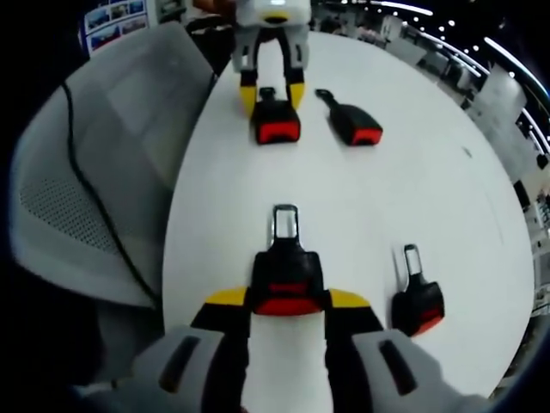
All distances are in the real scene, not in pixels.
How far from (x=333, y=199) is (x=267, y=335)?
0.134 meters

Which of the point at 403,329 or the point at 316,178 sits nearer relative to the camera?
the point at 403,329

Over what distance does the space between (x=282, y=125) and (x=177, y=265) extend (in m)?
0.171

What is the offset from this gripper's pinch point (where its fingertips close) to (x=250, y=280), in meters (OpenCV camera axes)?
(-0.028, -0.007, 0.009)

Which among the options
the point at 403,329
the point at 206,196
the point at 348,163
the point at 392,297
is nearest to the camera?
the point at 403,329

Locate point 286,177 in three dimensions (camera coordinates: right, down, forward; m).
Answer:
(0.006, -0.033, 0.181)

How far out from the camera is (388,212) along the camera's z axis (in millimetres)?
167

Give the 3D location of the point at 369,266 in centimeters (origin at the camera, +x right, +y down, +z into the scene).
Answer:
(7.9, 4.9, 14.2)

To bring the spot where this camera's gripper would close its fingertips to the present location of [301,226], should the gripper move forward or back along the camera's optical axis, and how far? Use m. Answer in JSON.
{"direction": "forward", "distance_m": 0.032}

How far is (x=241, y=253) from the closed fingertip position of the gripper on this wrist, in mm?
49

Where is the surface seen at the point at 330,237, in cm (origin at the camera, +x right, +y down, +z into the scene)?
(4.3, 2.3, 15.4)

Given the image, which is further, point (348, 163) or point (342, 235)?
point (348, 163)

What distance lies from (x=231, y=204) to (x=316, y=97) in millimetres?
237

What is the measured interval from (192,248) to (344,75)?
483 millimetres

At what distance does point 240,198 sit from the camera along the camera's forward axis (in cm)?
16.8

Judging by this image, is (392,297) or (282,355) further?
(392,297)

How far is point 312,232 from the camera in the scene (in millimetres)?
155

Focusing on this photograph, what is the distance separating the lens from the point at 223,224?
6.09 inches

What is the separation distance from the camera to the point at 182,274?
0.435 ft

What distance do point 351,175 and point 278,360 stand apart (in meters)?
0.192

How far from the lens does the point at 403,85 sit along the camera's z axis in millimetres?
394

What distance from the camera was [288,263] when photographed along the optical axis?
0.405 feet

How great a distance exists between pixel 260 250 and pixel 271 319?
57 millimetres

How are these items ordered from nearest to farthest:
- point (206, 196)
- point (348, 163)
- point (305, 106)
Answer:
point (206, 196), point (348, 163), point (305, 106)

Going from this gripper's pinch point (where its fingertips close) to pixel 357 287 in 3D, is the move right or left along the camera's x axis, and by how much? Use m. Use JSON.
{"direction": "right", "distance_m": 0.061}

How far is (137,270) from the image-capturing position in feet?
0.372

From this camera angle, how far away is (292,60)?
0.168 metres
